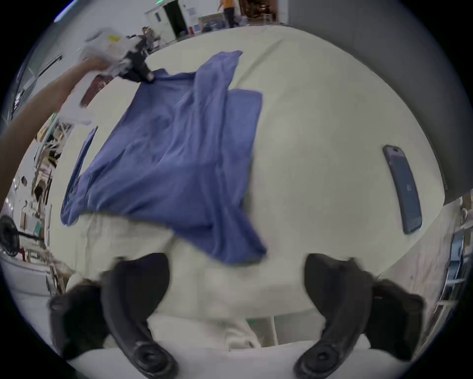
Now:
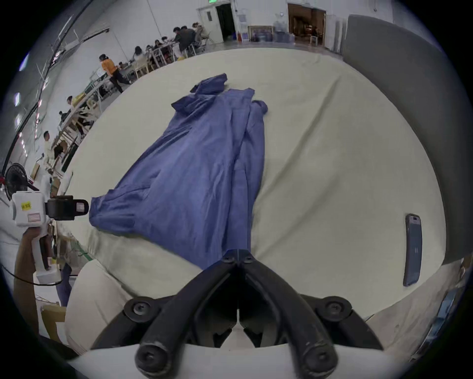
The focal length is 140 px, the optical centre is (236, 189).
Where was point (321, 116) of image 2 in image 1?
[249, 71]
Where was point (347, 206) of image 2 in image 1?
[287, 148]
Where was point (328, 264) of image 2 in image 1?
[273, 227]
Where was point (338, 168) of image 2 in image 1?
[269, 111]
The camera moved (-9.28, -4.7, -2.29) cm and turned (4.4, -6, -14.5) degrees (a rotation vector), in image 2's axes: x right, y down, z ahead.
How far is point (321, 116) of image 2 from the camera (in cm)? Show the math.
In image 1: (249, 71)
Lens distortion: too large to triangulate
Depth by eye ≈ 27.5 cm
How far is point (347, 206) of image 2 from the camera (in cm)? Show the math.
In image 1: (287, 148)
Lens distortion: too large to triangulate
Depth by eye ≈ 18.5 cm
